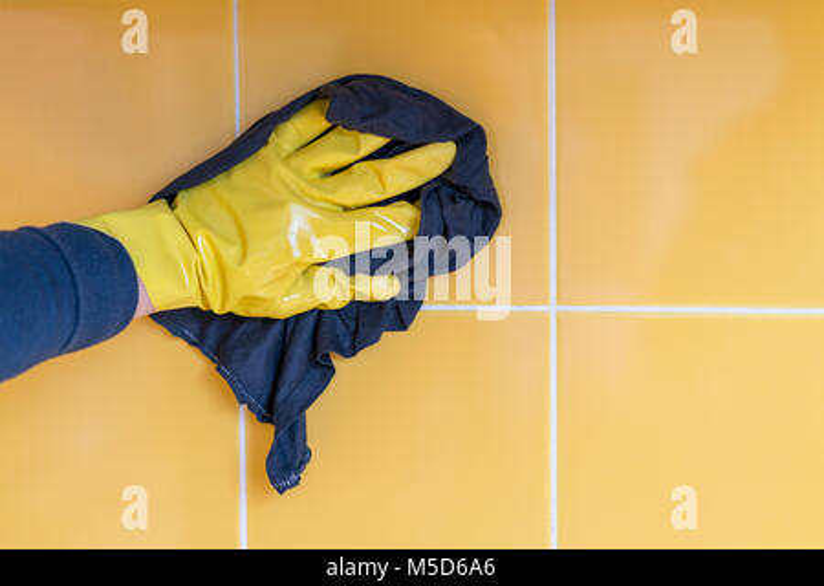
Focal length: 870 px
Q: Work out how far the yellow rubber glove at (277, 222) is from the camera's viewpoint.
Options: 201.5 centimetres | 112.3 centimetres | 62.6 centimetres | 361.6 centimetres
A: 62.6 centimetres
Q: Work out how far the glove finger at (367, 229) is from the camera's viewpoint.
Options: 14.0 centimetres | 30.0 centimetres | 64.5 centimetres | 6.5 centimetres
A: 64.5 centimetres
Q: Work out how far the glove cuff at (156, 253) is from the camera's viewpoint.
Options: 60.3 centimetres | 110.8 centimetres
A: 60.3 centimetres
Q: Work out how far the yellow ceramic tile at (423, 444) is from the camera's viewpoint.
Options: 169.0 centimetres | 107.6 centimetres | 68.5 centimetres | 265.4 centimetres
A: 68.5 centimetres
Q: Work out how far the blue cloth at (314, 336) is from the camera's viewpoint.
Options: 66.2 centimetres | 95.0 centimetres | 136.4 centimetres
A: 66.2 centimetres
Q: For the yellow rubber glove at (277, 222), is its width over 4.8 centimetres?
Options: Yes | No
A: Yes
